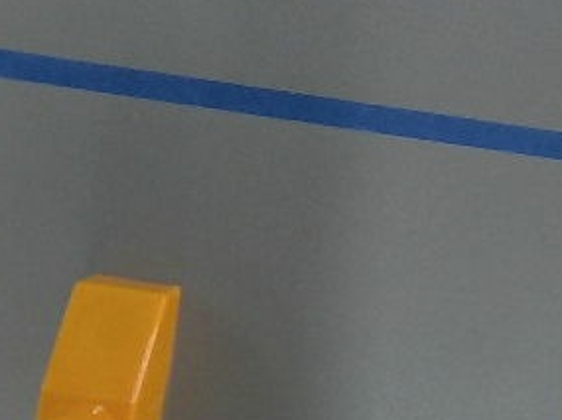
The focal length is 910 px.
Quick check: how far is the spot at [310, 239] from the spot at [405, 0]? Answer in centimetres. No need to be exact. 9 centimetres
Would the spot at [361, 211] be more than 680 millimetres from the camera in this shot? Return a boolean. false
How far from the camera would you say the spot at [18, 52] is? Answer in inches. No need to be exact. 13 inches
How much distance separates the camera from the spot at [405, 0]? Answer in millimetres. 312 millimetres
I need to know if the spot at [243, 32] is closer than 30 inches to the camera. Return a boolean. true
